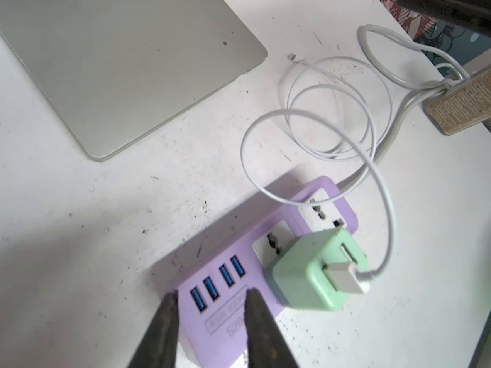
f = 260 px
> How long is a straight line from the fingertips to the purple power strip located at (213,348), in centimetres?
7
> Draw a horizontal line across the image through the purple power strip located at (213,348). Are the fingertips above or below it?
above
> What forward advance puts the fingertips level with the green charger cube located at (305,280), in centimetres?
3
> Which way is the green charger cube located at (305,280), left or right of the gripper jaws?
right
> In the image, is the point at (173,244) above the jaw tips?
yes
